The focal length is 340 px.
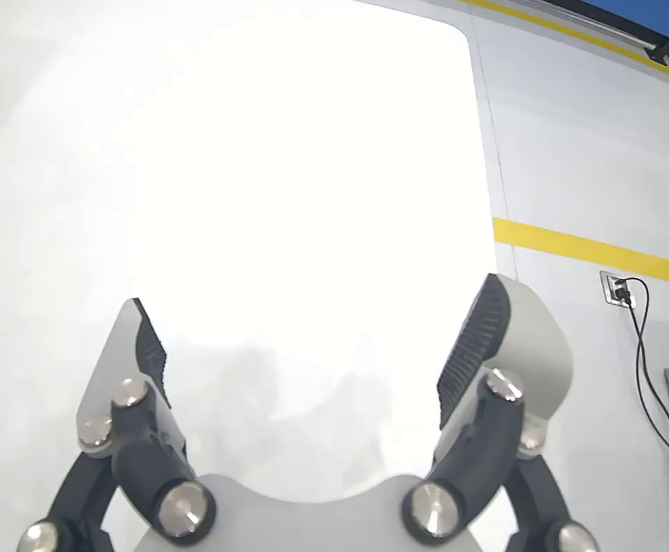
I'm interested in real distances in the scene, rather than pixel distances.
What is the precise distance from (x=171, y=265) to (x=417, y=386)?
0.535 ft

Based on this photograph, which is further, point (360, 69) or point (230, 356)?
point (360, 69)

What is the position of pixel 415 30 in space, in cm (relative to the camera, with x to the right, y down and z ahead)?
(8.6, -26.2, 34.6)

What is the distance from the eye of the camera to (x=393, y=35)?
13.13 inches

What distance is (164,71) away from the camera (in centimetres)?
26.0

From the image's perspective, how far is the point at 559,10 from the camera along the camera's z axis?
1.817 m

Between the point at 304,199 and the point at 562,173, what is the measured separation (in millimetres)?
1349

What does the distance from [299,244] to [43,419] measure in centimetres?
16.2

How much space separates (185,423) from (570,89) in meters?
1.988

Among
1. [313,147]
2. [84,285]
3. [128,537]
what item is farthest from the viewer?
[313,147]

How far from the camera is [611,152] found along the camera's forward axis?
1.349 metres

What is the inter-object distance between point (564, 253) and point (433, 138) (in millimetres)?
1016

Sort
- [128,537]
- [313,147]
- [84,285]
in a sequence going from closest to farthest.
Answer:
[128,537] → [84,285] → [313,147]

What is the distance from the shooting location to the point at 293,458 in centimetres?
17.5

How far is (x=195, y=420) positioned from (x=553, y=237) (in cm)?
121.4

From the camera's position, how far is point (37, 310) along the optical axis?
0.583 ft

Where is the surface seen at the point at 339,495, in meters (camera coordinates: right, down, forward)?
(0.002, 0.111, 0.171)

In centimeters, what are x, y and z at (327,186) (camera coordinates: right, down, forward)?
(-0.7, -6.3, 24.5)

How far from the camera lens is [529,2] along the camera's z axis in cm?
177.6

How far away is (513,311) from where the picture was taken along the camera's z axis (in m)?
0.083

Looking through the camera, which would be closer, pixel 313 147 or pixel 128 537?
pixel 128 537

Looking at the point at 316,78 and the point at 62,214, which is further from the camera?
the point at 316,78

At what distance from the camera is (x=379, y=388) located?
196mm
